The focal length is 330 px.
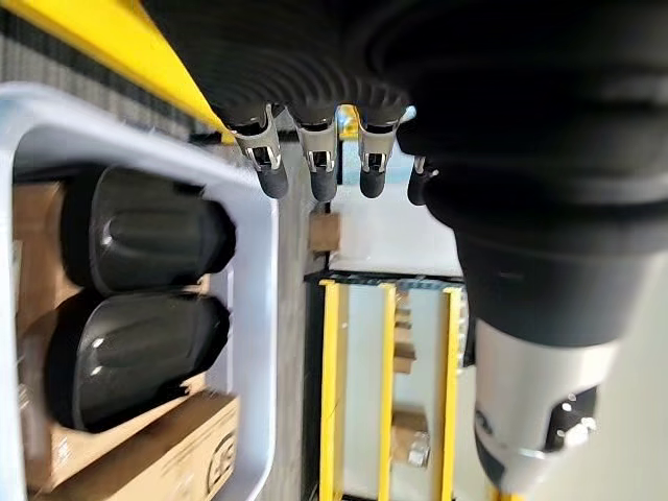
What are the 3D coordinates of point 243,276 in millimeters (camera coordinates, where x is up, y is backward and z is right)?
(-11, -521, -156)

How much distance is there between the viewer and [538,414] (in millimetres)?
66

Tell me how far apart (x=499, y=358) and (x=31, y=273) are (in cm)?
39.5

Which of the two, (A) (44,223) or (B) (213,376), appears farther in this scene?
(B) (213,376)

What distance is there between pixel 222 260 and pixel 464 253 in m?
0.48

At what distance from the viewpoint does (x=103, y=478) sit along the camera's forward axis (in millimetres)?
333

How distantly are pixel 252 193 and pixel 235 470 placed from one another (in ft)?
1.44

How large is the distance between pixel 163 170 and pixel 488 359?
16.61 inches

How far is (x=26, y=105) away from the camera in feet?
0.74

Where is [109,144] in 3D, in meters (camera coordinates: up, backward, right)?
(0.111, -0.300, -0.207)

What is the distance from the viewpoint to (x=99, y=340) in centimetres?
32.3

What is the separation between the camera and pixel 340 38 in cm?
6.3

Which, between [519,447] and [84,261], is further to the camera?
[84,261]

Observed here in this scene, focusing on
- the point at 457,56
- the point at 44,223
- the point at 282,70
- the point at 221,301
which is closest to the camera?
the point at 457,56

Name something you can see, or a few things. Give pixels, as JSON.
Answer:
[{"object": "box wall", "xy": [255, 313]}]

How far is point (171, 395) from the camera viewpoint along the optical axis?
0.40 metres

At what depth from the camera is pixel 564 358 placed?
2.37 inches

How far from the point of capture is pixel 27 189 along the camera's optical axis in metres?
0.31
